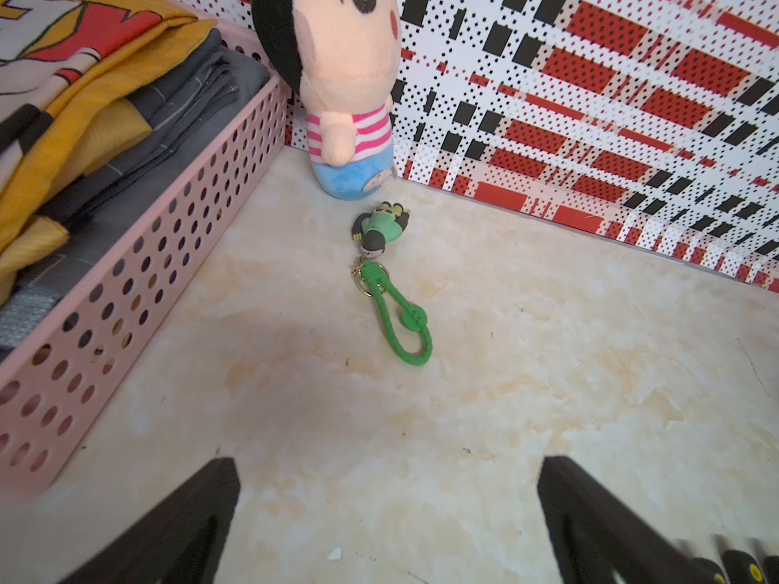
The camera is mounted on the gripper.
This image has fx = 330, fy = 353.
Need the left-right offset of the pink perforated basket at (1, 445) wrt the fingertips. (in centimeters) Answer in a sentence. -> The lateral shift required before the jaws line up with the pink perforated basket at (1, 445) is 14.8 cm to the left.
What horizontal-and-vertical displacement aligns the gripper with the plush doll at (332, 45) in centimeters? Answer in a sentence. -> To face the plush doll at (332, 45) head-on, the hand should translate 3.6 cm to the left and 12.3 cm up.
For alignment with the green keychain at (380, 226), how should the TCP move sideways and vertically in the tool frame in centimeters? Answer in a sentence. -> The sideways and vertical offset from the gripper's axis to the green keychain at (380, 226) is 0.6 cm to the left and 0.2 cm up.
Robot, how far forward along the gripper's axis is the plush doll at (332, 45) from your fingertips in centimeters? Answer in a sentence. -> The forward distance from the fingertips along the gripper's pointing direction to the plush doll at (332, 45) is 19.1 cm.
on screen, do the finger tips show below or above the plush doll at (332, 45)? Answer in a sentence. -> In the frame, the finger tips are below the plush doll at (332, 45).
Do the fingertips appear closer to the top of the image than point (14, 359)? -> No.
